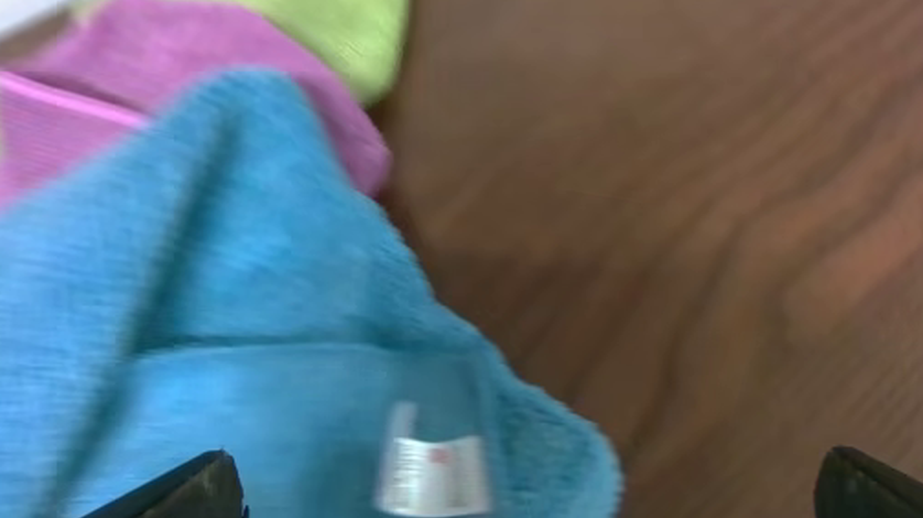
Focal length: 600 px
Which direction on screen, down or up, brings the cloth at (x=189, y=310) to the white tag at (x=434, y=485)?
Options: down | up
down
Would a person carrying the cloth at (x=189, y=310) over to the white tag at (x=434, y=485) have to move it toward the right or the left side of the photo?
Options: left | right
right
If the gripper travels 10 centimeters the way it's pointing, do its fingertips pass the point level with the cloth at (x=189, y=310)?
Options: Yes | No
Yes
